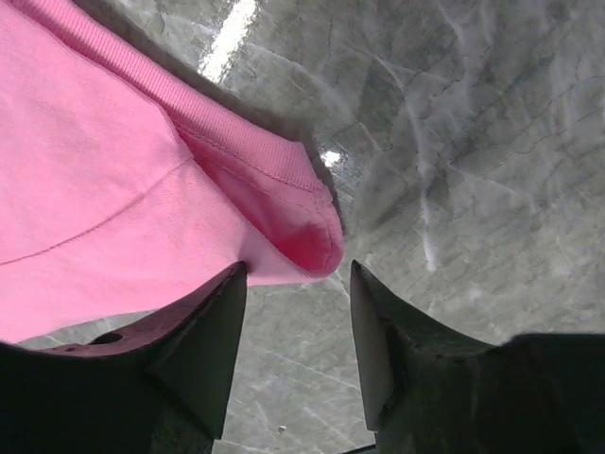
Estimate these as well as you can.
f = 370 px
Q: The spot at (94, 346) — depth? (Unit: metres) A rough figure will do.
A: 0.07m
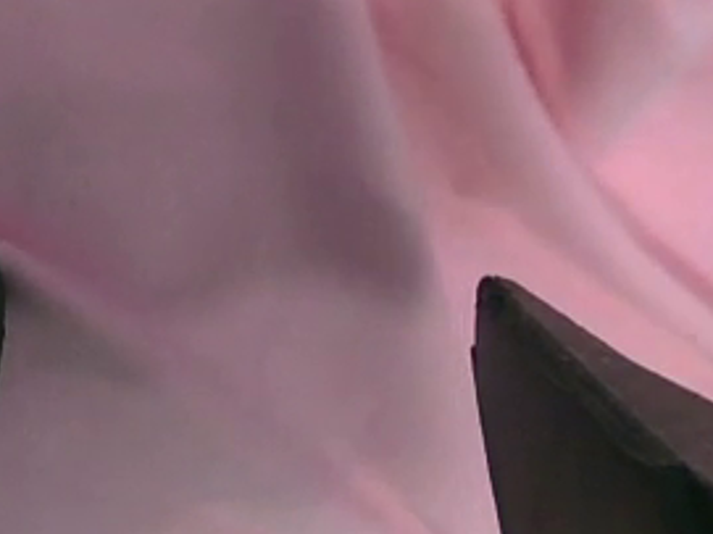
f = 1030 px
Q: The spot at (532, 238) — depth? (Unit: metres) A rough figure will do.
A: 0.21m
